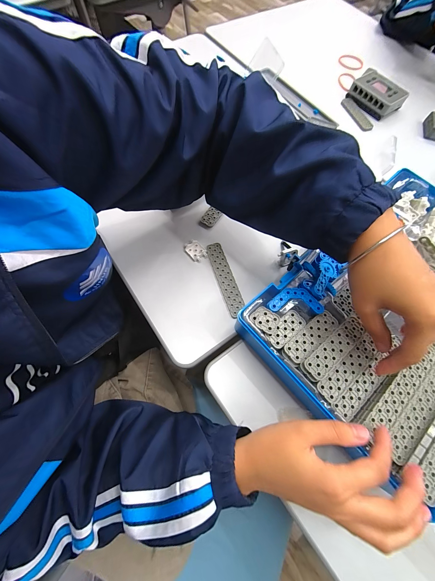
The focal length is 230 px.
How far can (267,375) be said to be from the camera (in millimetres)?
310

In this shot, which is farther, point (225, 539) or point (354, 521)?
point (225, 539)

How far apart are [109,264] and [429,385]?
389 millimetres

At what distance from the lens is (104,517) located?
0.814 feet

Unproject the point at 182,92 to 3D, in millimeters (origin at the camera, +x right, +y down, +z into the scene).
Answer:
(-32, -181, 208)

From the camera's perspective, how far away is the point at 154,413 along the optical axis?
0.324 meters

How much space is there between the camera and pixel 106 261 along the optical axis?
0.261 meters

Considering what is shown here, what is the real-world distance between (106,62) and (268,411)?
376 mm

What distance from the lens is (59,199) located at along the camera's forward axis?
0.529ft

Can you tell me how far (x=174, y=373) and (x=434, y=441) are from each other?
41.1cm

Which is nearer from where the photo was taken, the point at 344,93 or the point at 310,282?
the point at 310,282

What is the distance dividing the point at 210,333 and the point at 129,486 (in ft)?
0.606

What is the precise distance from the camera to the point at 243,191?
25.2 cm

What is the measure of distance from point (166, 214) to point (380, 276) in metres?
0.324

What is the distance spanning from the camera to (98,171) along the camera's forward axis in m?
0.204

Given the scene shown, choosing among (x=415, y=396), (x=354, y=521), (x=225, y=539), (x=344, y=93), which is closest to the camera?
(x=354, y=521)

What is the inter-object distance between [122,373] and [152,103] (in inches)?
17.05

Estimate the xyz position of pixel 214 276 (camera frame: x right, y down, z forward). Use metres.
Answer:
(-0.005, -0.022, 0.353)

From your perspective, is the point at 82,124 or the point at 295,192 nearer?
the point at 82,124

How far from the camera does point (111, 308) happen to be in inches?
15.15

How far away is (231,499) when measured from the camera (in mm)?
206

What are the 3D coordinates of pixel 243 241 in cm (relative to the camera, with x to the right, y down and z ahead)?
(4.3, -8.0, 37.4)

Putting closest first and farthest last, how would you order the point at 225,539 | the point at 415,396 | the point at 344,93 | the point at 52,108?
the point at 52,108
the point at 415,396
the point at 225,539
the point at 344,93
